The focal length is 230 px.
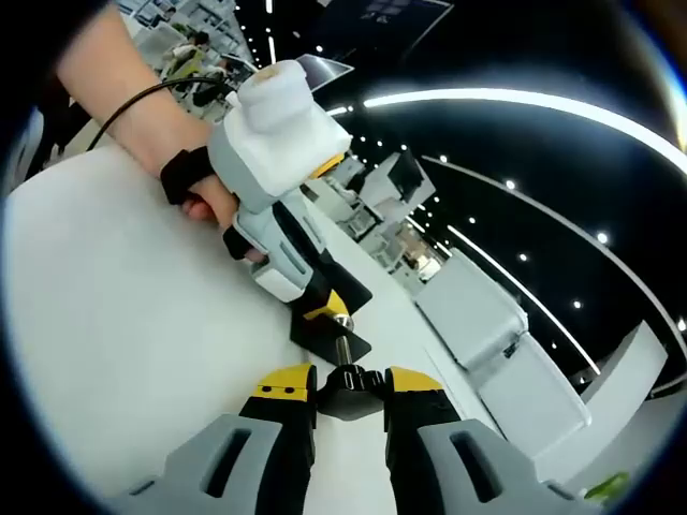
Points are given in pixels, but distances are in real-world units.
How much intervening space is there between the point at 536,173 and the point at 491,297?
8.718 feet

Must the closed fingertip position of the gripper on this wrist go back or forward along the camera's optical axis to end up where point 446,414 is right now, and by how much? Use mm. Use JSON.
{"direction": "back", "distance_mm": 69}

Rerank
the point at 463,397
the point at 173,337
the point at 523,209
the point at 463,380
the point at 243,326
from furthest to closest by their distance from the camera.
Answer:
the point at 523,209 → the point at 463,380 → the point at 463,397 → the point at 243,326 → the point at 173,337

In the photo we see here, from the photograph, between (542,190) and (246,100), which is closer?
(246,100)

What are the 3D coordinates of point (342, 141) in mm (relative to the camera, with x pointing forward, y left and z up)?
(124, 6, 71)

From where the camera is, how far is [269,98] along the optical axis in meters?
0.08

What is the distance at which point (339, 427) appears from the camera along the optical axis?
0.383 feet

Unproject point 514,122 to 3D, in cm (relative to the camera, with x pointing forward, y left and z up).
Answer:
(177.7, -188.7, 159.0)

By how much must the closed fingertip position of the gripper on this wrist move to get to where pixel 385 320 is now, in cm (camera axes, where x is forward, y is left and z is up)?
(26.8, -4.8, -5.5)

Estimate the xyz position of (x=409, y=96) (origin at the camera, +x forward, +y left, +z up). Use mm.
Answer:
(2556, -807, 2327)

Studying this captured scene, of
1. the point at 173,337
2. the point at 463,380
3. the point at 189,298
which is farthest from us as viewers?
the point at 463,380

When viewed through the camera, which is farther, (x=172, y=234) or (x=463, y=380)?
(x=463, y=380)

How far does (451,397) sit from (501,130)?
3.07 m

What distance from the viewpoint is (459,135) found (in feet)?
9.42

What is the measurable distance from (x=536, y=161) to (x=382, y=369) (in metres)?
3.09

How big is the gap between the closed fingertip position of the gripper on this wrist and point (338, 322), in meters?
0.03

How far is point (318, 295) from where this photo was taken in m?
0.15

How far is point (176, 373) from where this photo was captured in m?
0.06

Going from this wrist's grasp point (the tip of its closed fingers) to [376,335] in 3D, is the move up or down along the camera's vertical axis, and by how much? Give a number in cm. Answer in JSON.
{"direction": "down", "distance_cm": 5.1}

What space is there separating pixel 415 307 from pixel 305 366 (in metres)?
0.77

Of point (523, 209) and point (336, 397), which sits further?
point (523, 209)

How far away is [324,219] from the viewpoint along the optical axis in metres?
0.65

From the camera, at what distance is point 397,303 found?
0.61m

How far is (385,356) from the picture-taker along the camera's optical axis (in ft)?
0.88

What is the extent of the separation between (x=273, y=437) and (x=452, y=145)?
13.538 ft

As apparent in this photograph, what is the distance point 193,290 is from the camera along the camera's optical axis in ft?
0.34

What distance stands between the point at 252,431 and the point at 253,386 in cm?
5.2
